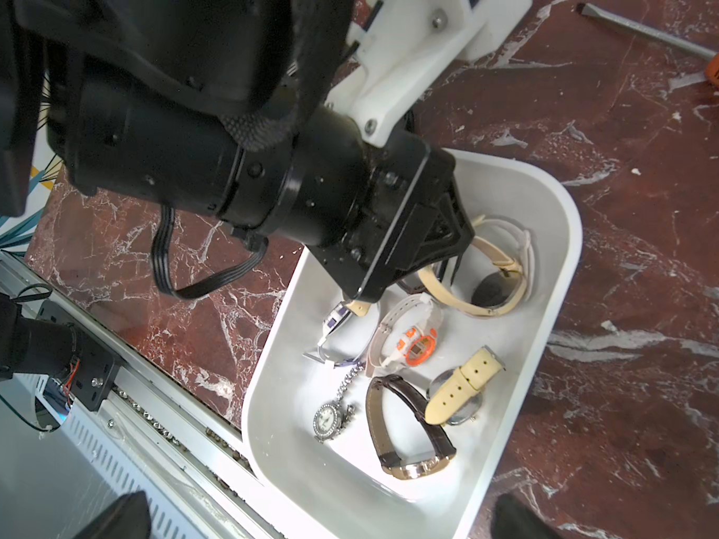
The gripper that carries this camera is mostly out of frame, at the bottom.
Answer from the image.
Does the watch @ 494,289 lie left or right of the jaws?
Easy: right.
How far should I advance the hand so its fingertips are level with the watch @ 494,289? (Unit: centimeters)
17.0 centimeters more.
